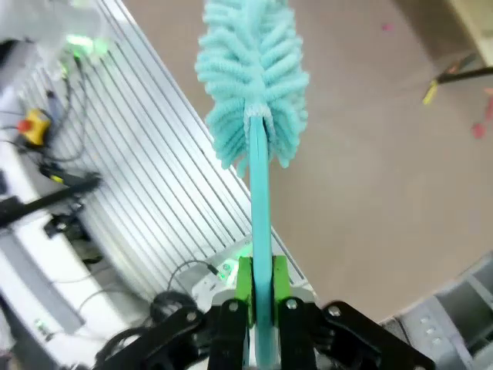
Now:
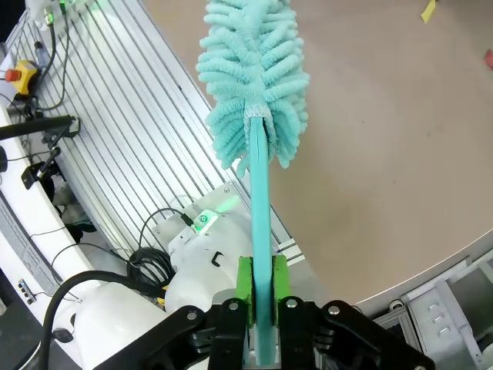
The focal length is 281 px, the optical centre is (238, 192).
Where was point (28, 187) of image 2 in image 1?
[50, 238]
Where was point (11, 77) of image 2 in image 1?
[24, 127]
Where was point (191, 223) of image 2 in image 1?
[216, 272]
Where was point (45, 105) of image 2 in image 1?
[61, 157]
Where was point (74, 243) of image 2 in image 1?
[102, 290]
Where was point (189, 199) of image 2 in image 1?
[211, 249]
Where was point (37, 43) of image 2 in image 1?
[48, 92]
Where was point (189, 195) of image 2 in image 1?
[212, 245]
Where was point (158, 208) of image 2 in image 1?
[184, 260]
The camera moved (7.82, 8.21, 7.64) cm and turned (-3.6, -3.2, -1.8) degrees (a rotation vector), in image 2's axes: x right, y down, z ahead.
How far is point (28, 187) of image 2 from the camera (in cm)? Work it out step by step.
Same point in image 1: (50, 238)
Lens distortion: too large to triangulate
Depth ≈ 61.6 cm
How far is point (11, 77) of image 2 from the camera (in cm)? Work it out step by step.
Same point in image 1: (24, 127)
Lens distortion: too large to triangulate
Depth ≈ 53.7 cm
